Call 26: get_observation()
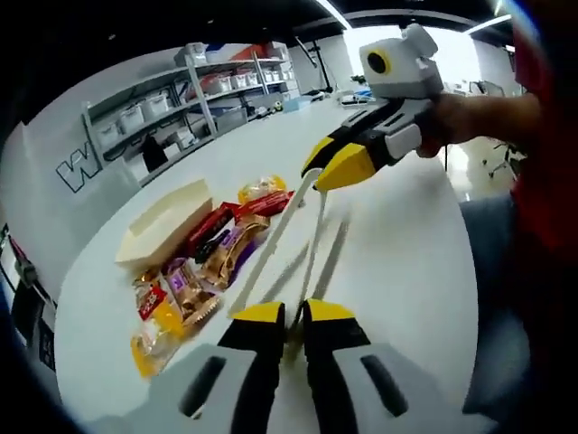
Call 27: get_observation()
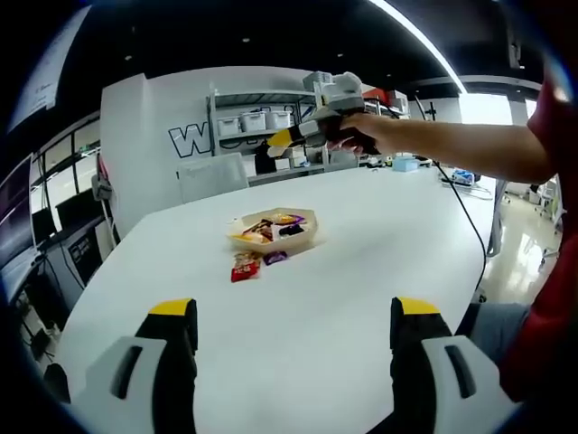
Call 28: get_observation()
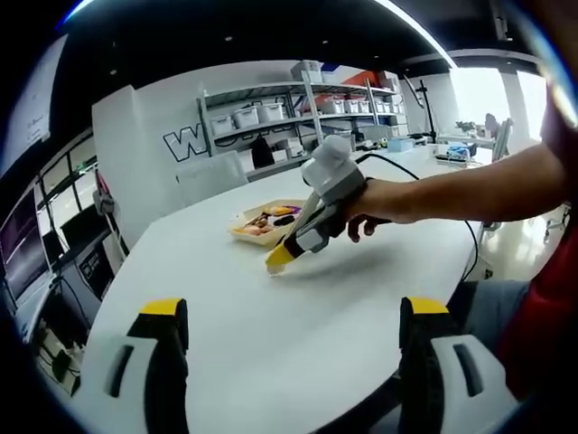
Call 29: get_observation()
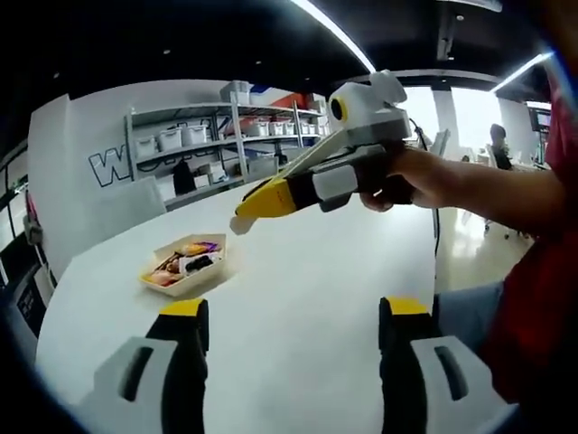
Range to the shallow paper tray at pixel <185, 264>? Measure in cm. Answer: Around 30.0 centimeters
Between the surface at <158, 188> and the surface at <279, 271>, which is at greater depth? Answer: The surface at <158, 188>
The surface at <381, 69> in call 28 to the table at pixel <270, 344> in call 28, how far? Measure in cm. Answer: Around 543.6 centimeters
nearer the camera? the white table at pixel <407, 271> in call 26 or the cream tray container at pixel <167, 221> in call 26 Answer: The white table
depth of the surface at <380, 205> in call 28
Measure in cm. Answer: Around 22.0 centimeters
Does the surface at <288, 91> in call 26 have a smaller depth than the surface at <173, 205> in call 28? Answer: No
